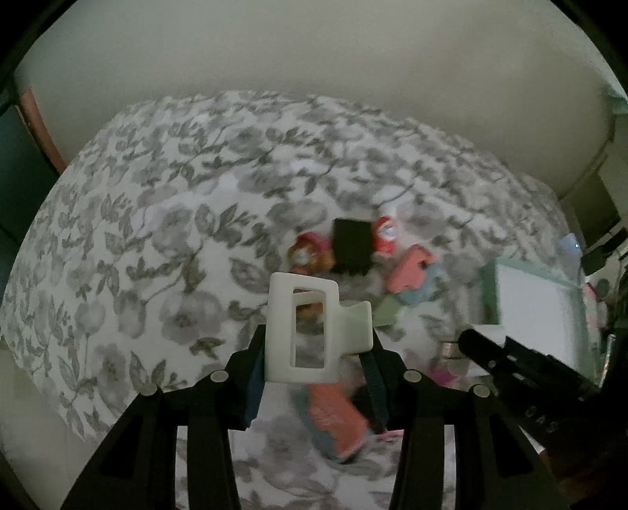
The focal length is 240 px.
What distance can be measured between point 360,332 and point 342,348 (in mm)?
11

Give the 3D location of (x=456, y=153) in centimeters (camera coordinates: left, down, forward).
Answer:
(-27.3, -22.0, 36.1)

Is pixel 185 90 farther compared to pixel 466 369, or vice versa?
pixel 185 90

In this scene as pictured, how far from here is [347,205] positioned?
11.19 inches

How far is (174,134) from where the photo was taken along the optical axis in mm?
342

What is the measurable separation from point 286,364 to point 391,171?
0.312 metres

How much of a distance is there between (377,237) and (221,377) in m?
0.213

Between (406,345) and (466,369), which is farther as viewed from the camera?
(406,345)

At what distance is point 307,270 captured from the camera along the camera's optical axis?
0.221 m

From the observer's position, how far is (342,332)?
0.107 m

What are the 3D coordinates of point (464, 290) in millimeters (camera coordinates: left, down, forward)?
(-182, 25, 249)

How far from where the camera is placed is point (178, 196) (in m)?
0.269

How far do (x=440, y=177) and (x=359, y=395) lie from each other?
0.333 m

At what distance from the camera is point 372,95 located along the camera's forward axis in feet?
1.332

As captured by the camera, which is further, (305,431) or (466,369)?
(305,431)

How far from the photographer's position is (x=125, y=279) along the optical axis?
0.739 ft

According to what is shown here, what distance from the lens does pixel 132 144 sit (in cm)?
33.6

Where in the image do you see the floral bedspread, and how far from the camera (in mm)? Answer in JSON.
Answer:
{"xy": [157, 235], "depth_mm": 251}
